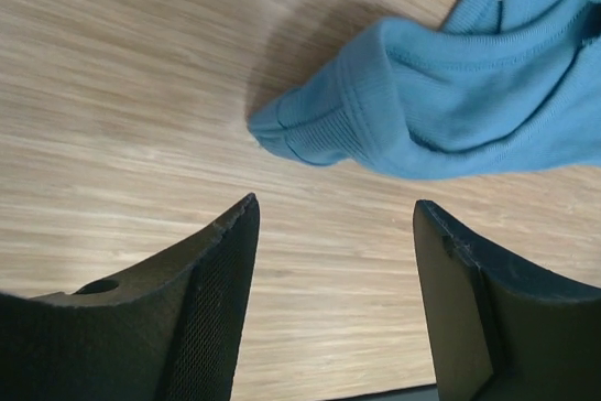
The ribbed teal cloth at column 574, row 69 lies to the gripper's right.
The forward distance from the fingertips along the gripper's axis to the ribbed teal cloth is 10.1 cm.
